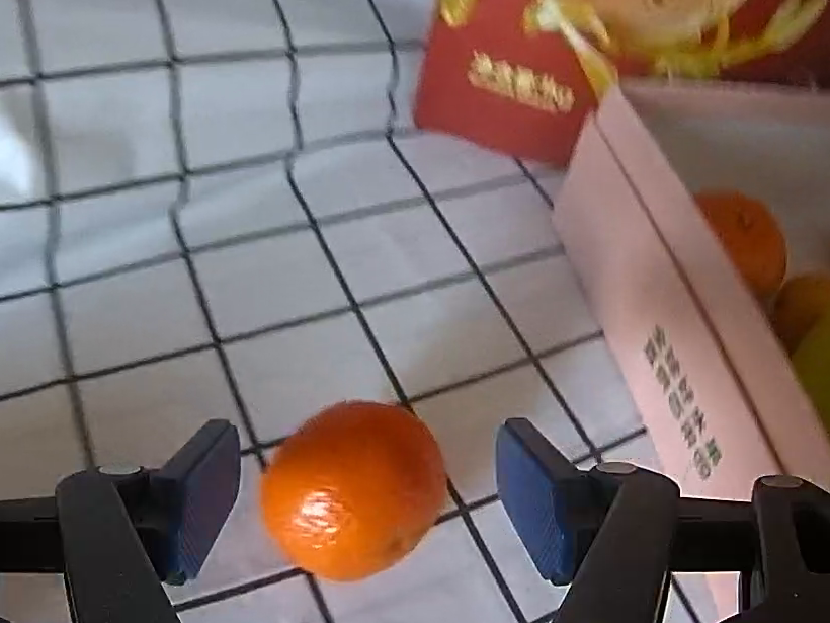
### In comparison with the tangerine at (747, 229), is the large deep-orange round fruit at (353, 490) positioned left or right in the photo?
left

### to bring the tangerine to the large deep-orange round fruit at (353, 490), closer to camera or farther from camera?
closer

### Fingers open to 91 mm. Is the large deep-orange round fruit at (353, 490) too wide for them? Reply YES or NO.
NO.

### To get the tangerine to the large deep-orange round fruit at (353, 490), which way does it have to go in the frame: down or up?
down

